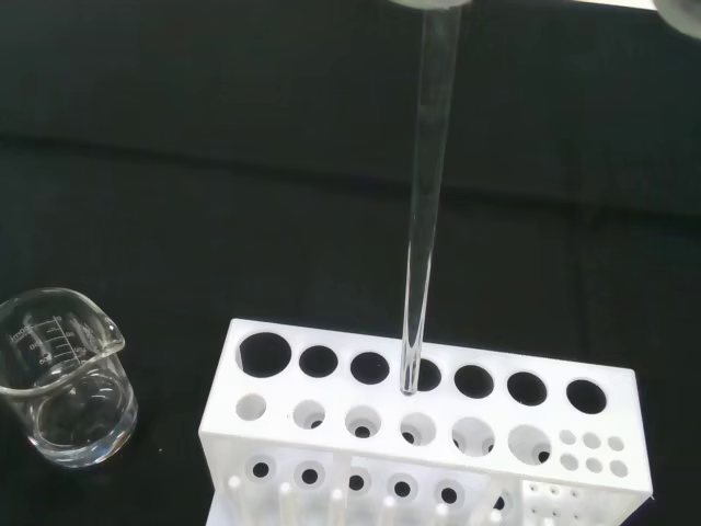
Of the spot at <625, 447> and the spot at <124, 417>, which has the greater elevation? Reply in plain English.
Of the spot at <625, 447> and the spot at <124, 417>, the spot at <625, 447> is higher.
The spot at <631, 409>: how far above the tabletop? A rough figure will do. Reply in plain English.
The spot at <631, 409> is 9cm above the tabletop.
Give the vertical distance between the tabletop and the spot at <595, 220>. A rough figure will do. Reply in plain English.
Relative to the tabletop, the height of the spot at <595, 220> is 0cm.
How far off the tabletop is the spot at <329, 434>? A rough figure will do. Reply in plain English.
Measured up from the tabletop, the spot at <329, 434> is at 9cm.
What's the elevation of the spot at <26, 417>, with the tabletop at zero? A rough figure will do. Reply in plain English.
The spot at <26, 417> is 5cm above the tabletop.
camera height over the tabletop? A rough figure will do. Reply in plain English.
The lens's height over the tabletop is 41cm.
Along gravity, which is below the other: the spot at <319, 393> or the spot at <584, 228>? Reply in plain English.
Of the spot at <319, 393> and the spot at <584, 228>, the spot at <584, 228> is lower.
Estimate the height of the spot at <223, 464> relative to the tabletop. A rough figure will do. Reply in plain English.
Relative to the tabletop, the height of the spot at <223, 464> is 4cm.
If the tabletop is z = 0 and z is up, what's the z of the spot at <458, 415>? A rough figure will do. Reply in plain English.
Measured up from the tabletop, the spot at <458, 415> is at 9cm.
